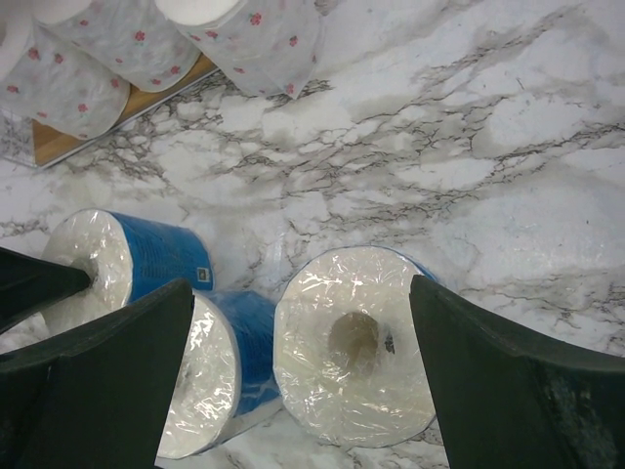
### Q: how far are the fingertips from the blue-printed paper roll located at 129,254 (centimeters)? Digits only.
19.1

